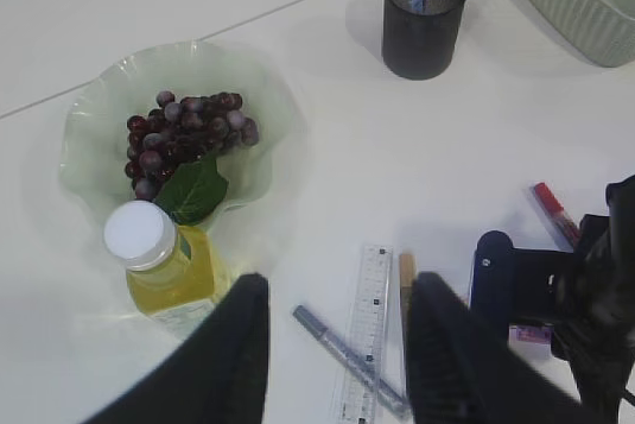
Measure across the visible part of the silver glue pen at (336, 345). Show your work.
True size ≈ 13.0 cm
Edges: (296, 306), (409, 415)
Apparent size = sqrt((409 - 296)^2 + (415 - 306)^2) = 157 px
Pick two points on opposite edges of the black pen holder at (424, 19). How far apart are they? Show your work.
True size ≈ 7.6 cm
Edges: (384, 16), (461, 17)
Apparent size = sqrt((461 - 384)^2 + (17 - 16)^2) = 77 px
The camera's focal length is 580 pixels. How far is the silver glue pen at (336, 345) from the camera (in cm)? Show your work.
Distance from the camera = focal length * true size / apparent size = 580 * 13.0 / 157 = 48.0 cm
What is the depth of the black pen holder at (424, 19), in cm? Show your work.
Distance from the camera = focal length * true size / apparent size = 580 * 7.6 / 77 = 57.2 cm
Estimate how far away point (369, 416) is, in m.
0.485
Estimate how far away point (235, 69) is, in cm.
60.8
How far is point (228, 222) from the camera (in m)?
0.576
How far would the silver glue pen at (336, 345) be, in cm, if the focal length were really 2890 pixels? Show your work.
Distance from the camera = focal length * true size / apparent size = 2890 * 13.0 / 157 = 239.3 cm
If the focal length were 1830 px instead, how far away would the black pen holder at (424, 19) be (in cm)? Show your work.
Distance from the camera = focal length * true size / apparent size = 1830 * 7.6 / 77 = 180.6 cm
